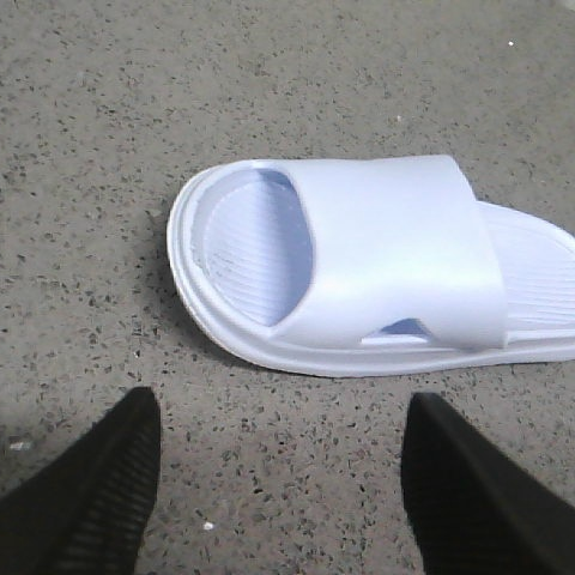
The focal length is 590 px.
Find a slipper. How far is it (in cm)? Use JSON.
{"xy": [315, 266], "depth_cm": 20.8}
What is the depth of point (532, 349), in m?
0.273
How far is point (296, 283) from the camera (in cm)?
22.0
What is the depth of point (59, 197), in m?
0.228
